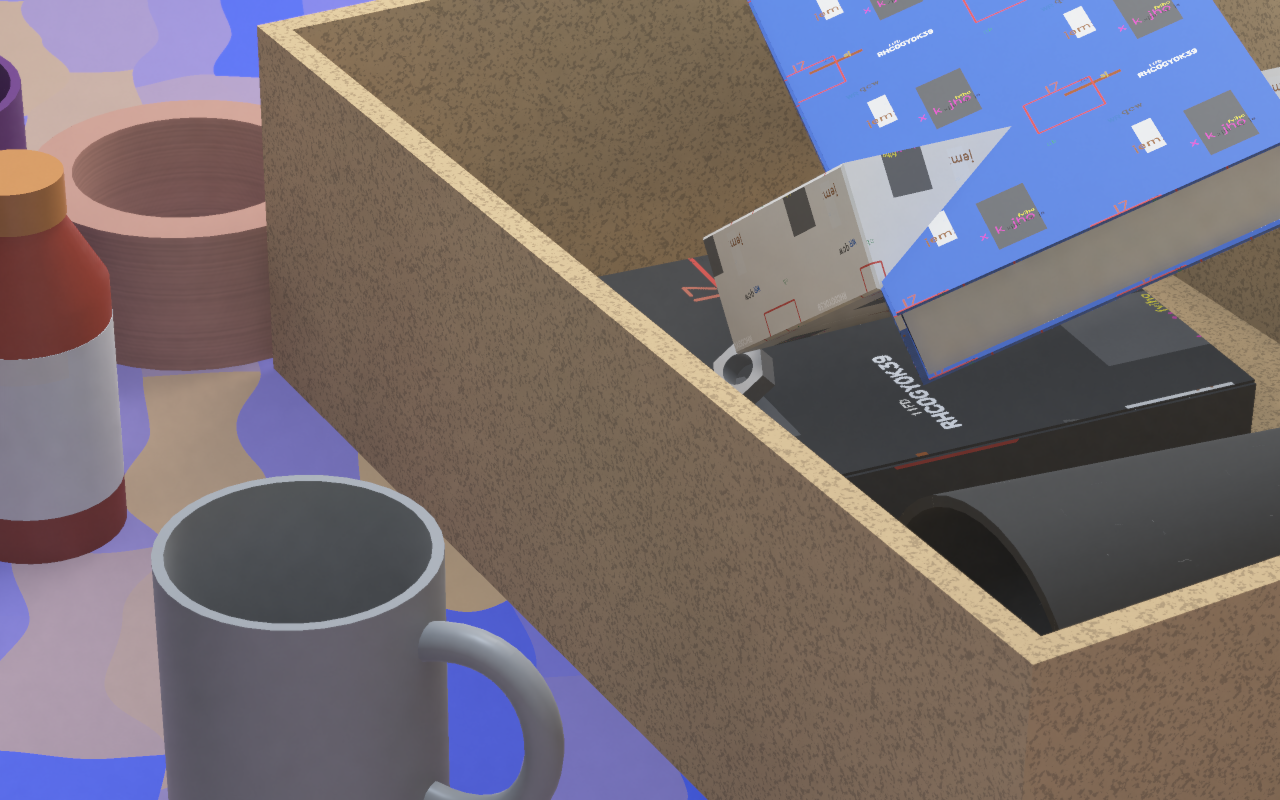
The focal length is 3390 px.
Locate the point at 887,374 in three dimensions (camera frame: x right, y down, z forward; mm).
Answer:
(76, -8, 1044)

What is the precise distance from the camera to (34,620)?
0.966 m

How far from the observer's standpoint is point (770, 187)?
1.160m

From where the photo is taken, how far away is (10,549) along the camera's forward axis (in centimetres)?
99.0

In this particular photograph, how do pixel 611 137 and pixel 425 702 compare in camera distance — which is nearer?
pixel 425 702

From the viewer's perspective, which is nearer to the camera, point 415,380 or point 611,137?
point 415,380

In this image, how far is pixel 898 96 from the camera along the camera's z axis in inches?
39.30

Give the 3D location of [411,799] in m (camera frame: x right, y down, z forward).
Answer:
(-0.057, 0.100, 0.849)

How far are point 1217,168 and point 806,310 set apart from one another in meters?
0.127

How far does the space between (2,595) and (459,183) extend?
0.181 meters

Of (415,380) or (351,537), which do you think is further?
(415,380)

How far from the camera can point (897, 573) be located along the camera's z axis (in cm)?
78.0

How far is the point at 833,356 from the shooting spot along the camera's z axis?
105.4 cm

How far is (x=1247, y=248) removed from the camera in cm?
111.4

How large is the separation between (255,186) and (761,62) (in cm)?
17.8

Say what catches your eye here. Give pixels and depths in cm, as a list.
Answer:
- nut (757,377): 101.7 cm

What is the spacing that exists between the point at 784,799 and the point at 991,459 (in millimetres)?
189

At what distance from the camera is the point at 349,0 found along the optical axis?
1.360 metres
